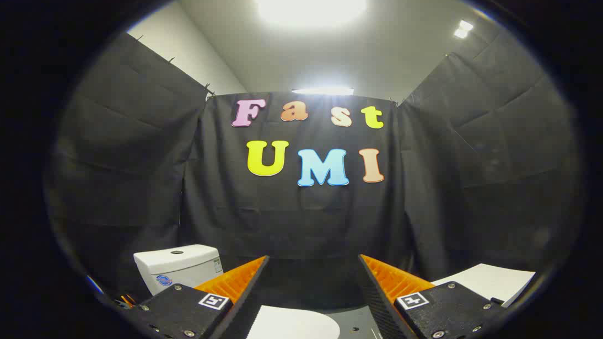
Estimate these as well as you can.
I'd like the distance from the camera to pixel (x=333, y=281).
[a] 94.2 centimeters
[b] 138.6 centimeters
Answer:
a
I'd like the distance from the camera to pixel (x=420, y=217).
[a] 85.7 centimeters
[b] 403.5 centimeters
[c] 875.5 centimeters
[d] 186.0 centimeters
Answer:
a
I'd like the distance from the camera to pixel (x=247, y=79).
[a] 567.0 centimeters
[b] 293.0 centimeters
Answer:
b
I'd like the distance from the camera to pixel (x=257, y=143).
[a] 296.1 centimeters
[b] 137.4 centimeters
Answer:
b
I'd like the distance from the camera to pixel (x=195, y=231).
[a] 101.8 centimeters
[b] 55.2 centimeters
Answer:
a
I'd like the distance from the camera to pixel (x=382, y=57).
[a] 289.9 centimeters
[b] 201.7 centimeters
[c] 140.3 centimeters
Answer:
b
